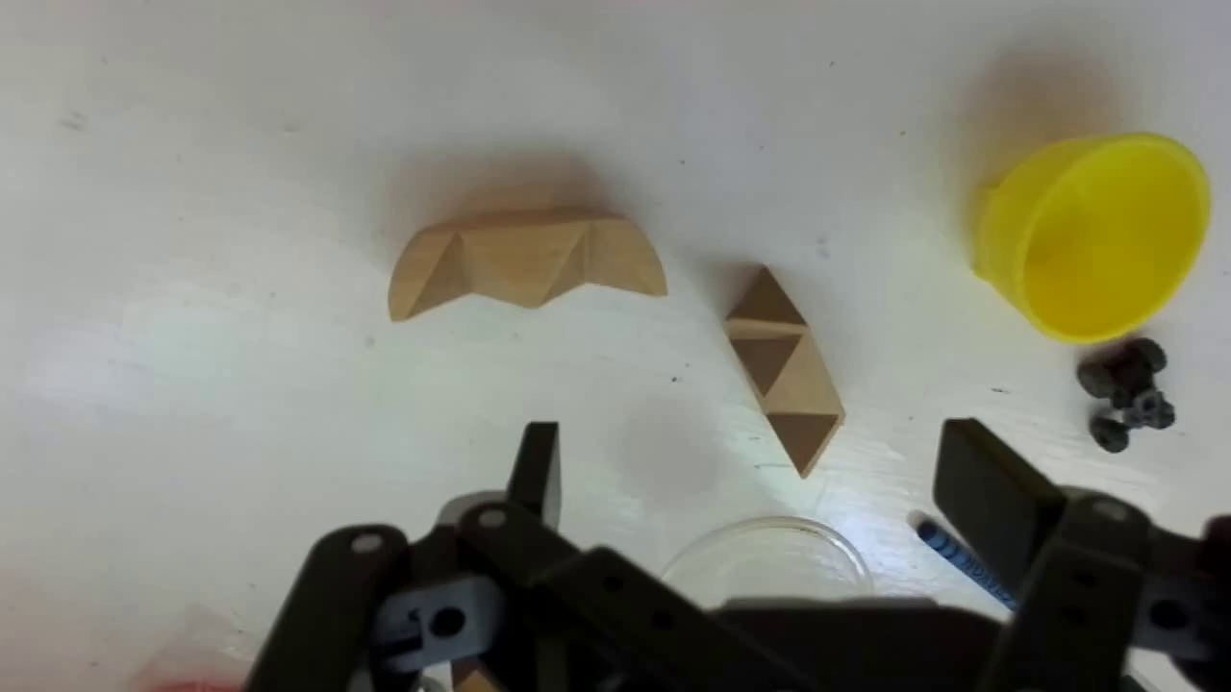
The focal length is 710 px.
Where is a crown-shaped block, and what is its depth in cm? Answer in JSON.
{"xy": [525, 258], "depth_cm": 18.0}
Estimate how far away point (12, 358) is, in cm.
19.3
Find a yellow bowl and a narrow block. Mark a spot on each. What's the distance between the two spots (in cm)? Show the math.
Yellow bowl: at (1106, 235), depth ≈ 21.6 cm
Narrow block: at (787, 369), depth ≈ 20.1 cm
Difference in the image plane ≈ 10.9 cm
Depth difference = 21.6 − 20.1 = 1.5 cm
Distance = √(difference in the image plane² + depth difference²) = √(10.9² + 1.5²) = 11.0 cm
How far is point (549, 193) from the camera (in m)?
0.197
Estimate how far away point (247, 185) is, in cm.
18.5
